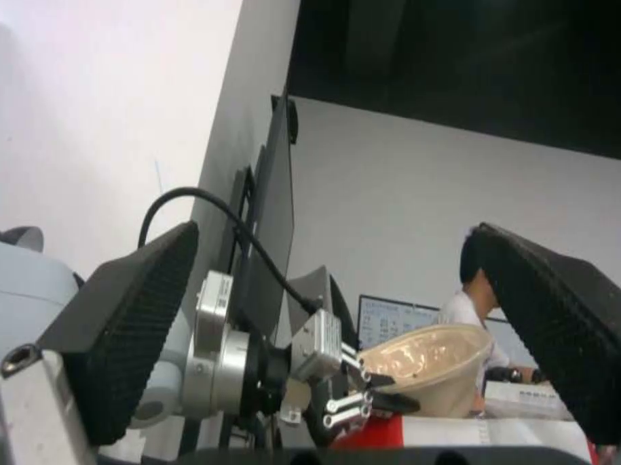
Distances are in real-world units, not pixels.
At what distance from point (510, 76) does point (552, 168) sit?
835 mm

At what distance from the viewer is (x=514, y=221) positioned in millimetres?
3244

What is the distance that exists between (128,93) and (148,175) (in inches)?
10.14

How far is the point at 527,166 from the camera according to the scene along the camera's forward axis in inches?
135.15

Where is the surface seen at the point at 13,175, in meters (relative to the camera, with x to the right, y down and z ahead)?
(-0.960, -0.137, 1.050)

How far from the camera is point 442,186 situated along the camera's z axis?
3.366 m

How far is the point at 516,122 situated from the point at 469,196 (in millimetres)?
910

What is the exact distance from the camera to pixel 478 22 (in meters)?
3.242

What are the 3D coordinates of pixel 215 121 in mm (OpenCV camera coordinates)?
(-324, -284, 1123)

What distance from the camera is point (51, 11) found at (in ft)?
3.970

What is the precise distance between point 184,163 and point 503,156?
344.8 centimetres

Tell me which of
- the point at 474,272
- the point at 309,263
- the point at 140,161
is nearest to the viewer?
the point at 140,161

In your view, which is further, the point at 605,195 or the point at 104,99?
the point at 605,195

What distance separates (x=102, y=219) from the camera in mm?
1014

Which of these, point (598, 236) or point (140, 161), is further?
point (598, 236)

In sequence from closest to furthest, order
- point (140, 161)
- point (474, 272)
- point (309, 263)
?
1. point (140, 161)
2. point (474, 272)
3. point (309, 263)

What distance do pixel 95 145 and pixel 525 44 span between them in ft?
12.386

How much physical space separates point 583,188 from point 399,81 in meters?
2.044

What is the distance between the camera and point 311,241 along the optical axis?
3.201m

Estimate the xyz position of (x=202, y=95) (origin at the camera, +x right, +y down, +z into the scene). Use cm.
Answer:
(-36.9, -35.1, 112.5)

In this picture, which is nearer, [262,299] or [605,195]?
[262,299]

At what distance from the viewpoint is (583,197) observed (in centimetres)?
333.4

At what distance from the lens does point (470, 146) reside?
3.499 meters
